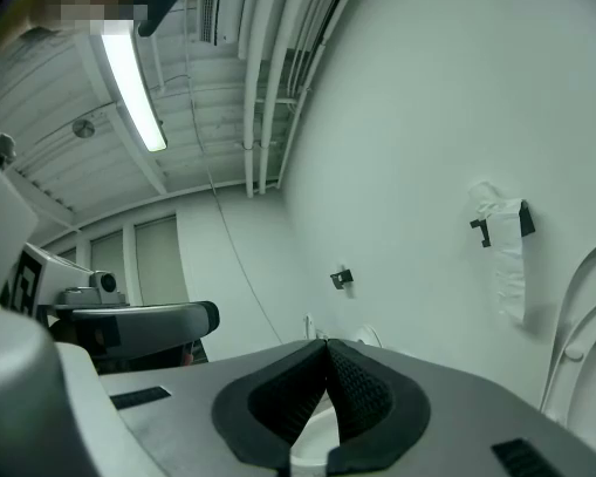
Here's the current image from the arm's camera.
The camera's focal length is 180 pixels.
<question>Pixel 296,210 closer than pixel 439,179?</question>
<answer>nope</answer>
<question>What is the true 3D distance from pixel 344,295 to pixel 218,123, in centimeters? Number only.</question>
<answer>215</answer>
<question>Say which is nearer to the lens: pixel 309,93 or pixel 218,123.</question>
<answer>pixel 309,93</answer>
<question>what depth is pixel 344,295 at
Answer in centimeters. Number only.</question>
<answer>147</answer>
